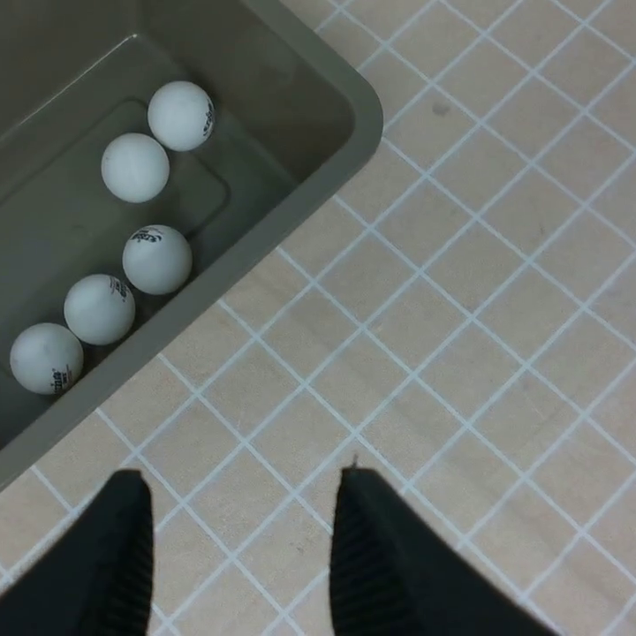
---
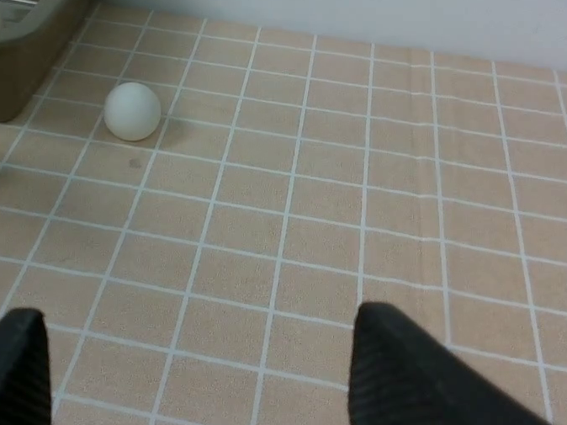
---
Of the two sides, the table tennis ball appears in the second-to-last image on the left.
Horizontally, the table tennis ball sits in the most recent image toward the left.
